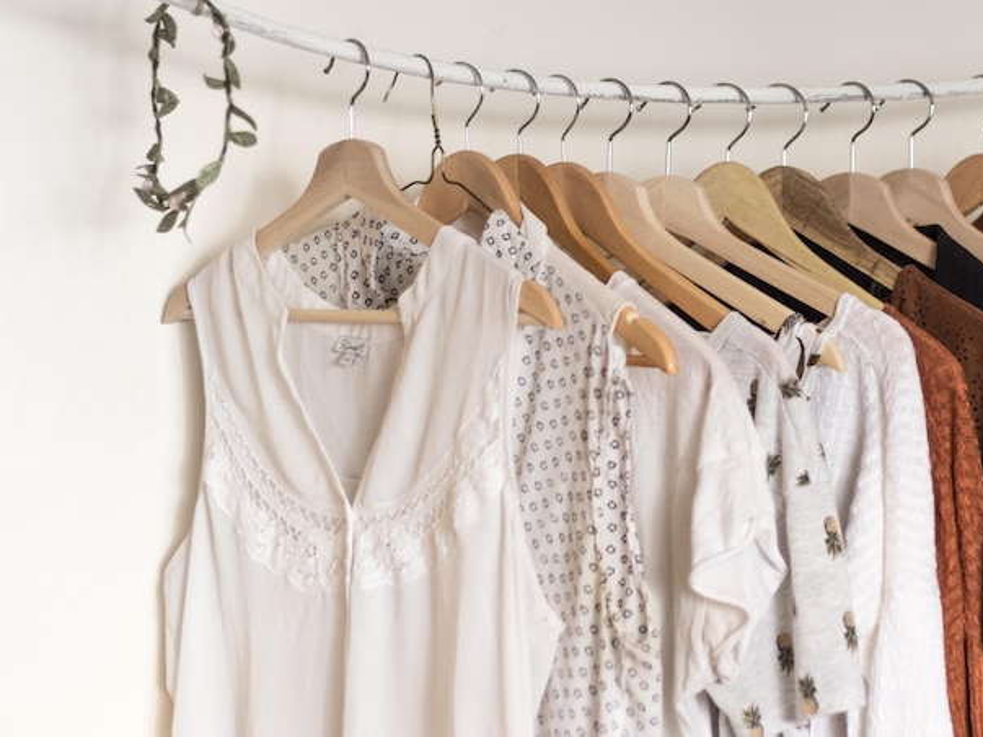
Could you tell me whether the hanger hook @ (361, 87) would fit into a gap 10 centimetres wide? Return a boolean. True
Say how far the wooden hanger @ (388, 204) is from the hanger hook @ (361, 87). 21.8 centimetres.
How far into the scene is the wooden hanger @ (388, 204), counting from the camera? 213.5 centimetres.
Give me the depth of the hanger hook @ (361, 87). 229.4 centimetres.
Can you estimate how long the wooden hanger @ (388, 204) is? 39.2 centimetres.
